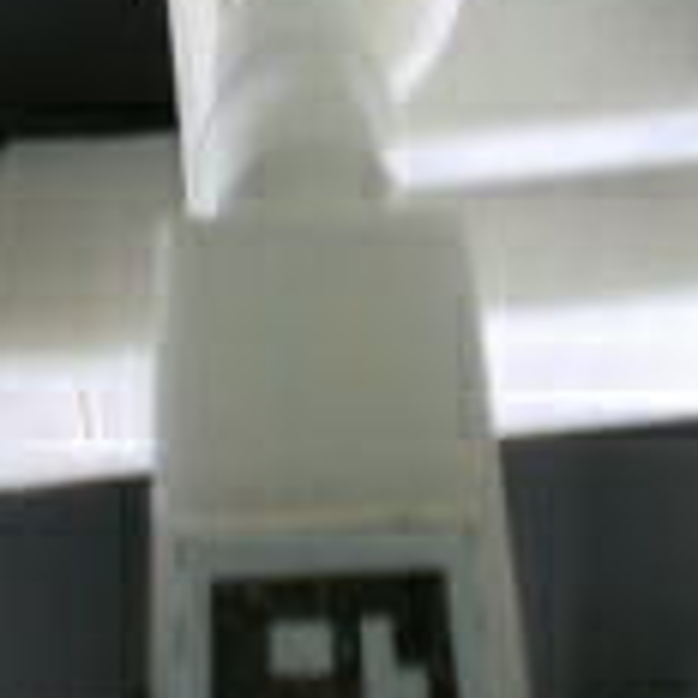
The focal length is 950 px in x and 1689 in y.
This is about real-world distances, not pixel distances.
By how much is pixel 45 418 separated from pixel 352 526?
0.103 metres

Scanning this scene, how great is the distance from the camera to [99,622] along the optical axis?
0.253 m

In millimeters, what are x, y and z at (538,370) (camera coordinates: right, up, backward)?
(33, -2, -170)

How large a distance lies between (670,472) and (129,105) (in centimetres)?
14.5

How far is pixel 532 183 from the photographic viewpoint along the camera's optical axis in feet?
0.548

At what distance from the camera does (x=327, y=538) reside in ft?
0.247

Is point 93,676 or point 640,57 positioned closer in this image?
point 640,57

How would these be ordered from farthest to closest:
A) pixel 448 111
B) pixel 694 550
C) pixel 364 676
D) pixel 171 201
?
pixel 694 550, pixel 171 201, pixel 448 111, pixel 364 676

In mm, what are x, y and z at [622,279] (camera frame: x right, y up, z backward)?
(46, 7, -165)

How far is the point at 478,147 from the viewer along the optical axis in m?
0.150

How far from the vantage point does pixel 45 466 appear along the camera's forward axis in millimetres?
170

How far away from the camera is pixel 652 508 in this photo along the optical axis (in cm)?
24.9

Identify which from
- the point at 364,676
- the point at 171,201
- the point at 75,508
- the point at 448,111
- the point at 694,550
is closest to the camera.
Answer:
the point at 364,676

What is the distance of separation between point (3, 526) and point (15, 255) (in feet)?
0.255

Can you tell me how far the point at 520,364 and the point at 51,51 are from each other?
0.090m

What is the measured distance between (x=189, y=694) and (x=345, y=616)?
0.040 feet

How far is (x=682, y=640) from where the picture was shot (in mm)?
281

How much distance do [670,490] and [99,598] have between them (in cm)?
14.7

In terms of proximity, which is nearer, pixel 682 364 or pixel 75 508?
pixel 682 364

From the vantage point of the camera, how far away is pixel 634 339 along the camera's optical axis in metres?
0.169

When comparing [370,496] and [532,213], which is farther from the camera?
[532,213]

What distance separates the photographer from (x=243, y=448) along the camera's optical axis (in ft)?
0.253

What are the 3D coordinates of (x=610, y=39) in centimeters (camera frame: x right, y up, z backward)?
(4.2, 2.8, -15.7)
